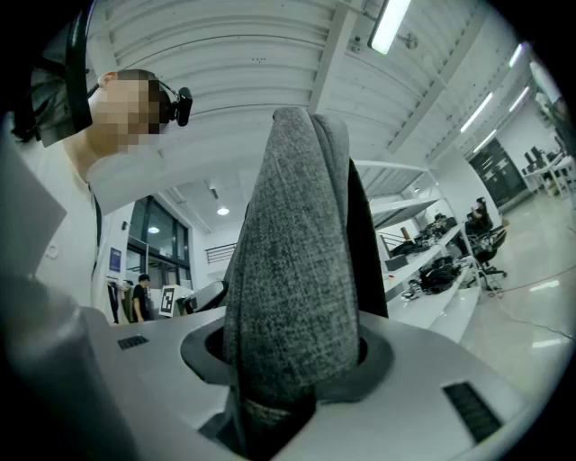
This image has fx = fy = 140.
**Does the camera see the surface at (325, 327) from a shorter distance than the surface at (220, 132)? Return a boolean.**
true

**Okay, the surface at (302, 285) versus the surface at (187, 135): which one's closer to the camera? Answer in a sentence.**
Checking the surface at (302, 285) against the surface at (187, 135), the one with less depth is the surface at (302, 285).

**Roughly how much farther back than the surface at (310, 316) is the surface at (239, 113) in metres? A rough figure will do. Answer in a sentence.**
Seen from the camera, the surface at (239, 113) lies further off than the surface at (310, 316) by about 1.07 m.

**Could you estimate how far the surface at (301, 245) is from the camera in metres? A rough figure will do. Tell me briefly.**
The surface at (301, 245) is at a depth of 0.07 m.

**How far from the surface at (301, 245) is the surface at (325, 327) in metres? A rough figure will do. Answer in a sentence.**
The straight-line distance between the surface at (325, 327) and the surface at (301, 245) is 0.04 m.

